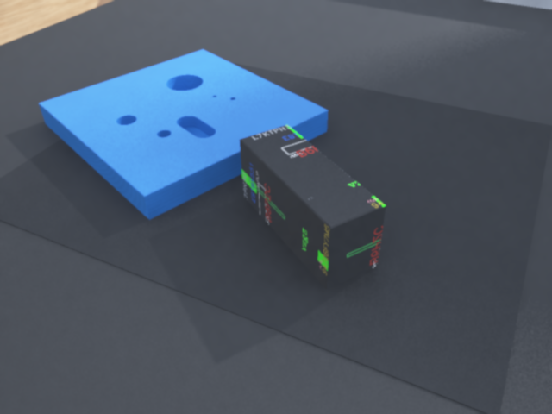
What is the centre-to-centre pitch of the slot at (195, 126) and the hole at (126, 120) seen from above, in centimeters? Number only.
7
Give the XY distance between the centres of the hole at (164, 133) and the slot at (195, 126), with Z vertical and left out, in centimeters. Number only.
3
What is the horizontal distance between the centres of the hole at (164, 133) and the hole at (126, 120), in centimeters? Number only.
5
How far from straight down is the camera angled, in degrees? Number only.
51
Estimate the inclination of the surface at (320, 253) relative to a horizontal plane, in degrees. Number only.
90
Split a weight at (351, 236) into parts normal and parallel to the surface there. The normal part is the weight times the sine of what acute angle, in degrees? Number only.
0
